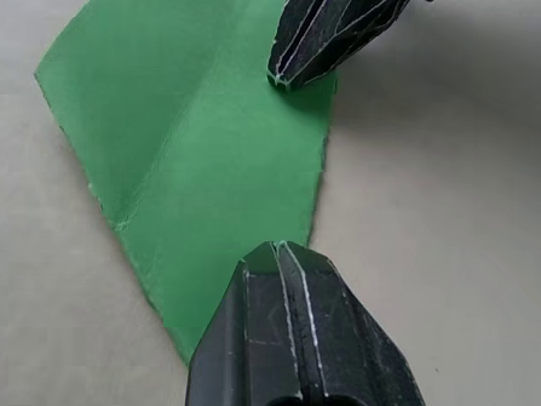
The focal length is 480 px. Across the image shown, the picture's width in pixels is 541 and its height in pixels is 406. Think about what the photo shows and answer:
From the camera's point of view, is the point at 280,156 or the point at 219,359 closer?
the point at 219,359

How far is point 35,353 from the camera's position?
3.22 inches

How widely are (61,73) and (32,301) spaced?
5.3cm

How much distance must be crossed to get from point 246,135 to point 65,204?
0.144 feet

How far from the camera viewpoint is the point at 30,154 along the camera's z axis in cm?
10.0

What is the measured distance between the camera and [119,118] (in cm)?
10.5

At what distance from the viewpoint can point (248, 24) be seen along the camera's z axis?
0.130m

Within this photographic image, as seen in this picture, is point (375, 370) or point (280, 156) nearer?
point (375, 370)

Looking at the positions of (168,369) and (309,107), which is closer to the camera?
(168,369)

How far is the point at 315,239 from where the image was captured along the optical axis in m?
0.110

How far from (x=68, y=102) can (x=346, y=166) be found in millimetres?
68

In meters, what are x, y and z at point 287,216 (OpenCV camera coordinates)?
(0.004, 0.003, 0.106)

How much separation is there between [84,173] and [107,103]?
0.054 ft

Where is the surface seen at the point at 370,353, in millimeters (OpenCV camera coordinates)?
(14, 20, 64)

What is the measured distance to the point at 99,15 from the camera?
4.59 inches

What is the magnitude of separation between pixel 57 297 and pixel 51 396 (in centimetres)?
1.8

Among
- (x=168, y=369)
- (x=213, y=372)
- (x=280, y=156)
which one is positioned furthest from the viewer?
(x=280, y=156)

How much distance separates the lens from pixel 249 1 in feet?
0.445

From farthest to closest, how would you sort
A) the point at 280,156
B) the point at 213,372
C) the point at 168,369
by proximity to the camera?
the point at 280,156, the point at 168,369, the point at 213,372

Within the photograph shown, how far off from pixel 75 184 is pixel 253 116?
0.045 m

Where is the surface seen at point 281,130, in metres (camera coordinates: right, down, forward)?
(0.003, -0.018, 0.120)

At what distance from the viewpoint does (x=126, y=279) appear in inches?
3.65

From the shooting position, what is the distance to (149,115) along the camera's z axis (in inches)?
4.25
